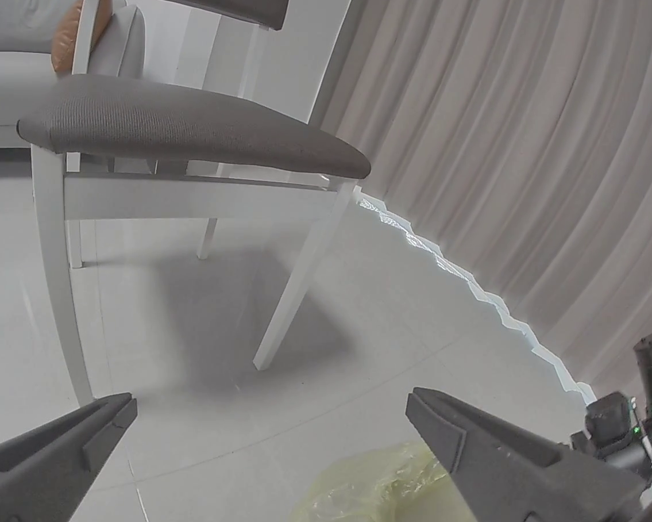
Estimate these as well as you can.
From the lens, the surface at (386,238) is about 58.2 inches away.
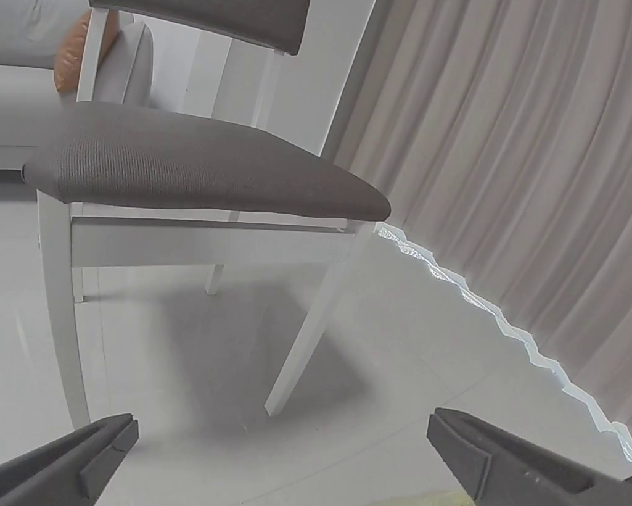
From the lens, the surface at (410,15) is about 65.7 inches away.
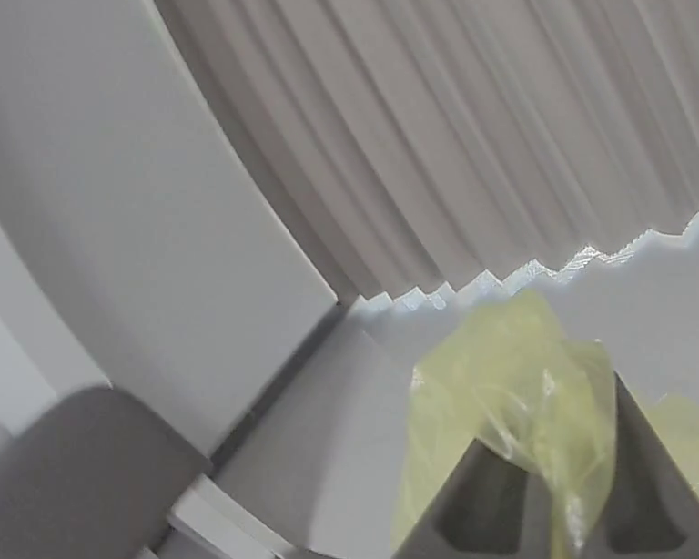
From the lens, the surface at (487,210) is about 64.0 inches away.
